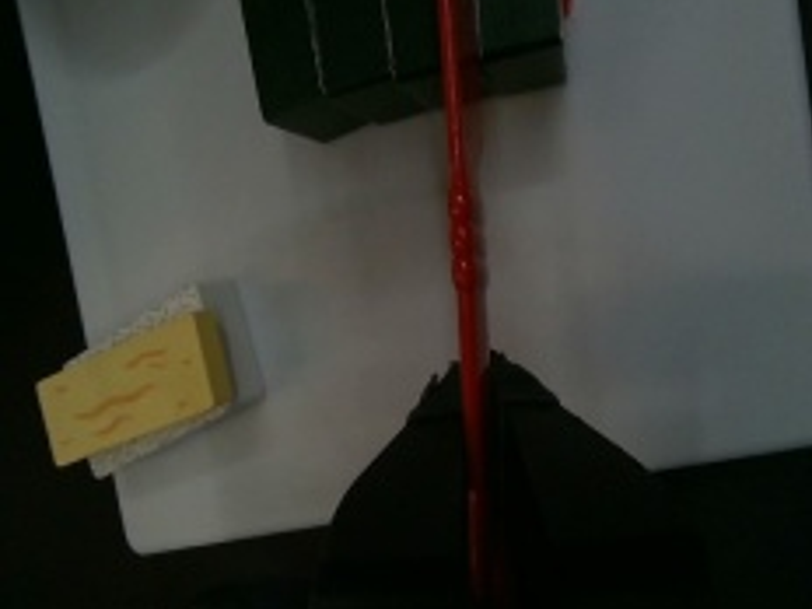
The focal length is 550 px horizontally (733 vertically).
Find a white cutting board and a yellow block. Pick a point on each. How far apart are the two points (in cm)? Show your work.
White cutting board: at (659, 253), depth ≈ 16.4 cm
Yellow block: at (173, 372), depth ≈ 17.4 cm
Offset in the image plane ≈ 15.3 cm
Depth offset = 17.4 - 16.4 = 1.0 cm
Straight-line distance = √(offset in the image plane² + depth offset²) = √(15.3² + 1.0²) = 15.3 cm
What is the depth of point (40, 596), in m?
0.25
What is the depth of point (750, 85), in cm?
15.4
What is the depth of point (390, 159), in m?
0.19
